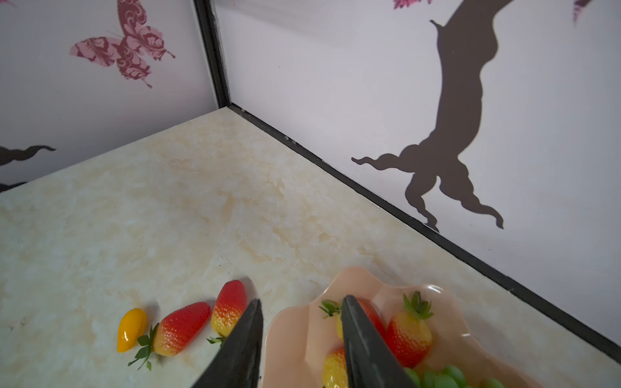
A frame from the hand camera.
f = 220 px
**Question:** Would the claim 'the slim red strawberry seen at x=408, y=338 sits to the left of the yellow-orange tomato seen at x=132, y=325 from the camera's view' be a mistake?
**Answer:** Yes.

**Question:** Suppose someone nudged the slim red strawberry seen at x=408, y=338 farther from the gripper. In the camera's view, would it shift right or left?
**Answer:** Right.

**Question:** With columns numbered from the right edge, is the column shift that would bring the yellow-orange tomato seen at x=132, y=325 to the centre negative or positive?
**Answer:** Negative.

